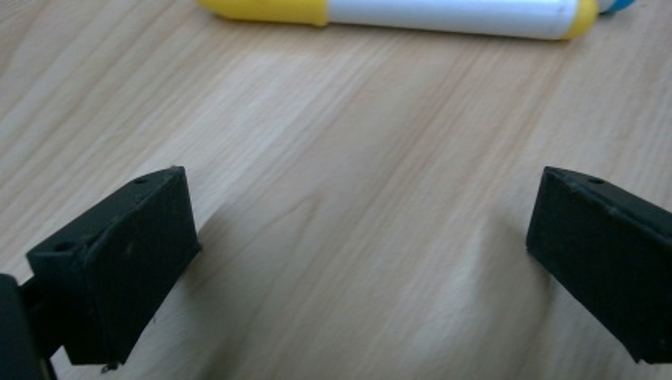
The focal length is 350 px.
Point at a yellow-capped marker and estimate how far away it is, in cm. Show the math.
Location: (542, 19)
Opposite edges: (244, 19), (593, 19)
Size in pixels = 593 - 244 = 349 px
Real size: about 11.9 cm
Distance = focal length * real size / size in pixels = 350 * 11.9 / 349 = 11.9 cm
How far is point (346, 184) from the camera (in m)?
0.10
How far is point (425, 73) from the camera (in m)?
0.12
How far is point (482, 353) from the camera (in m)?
0.09
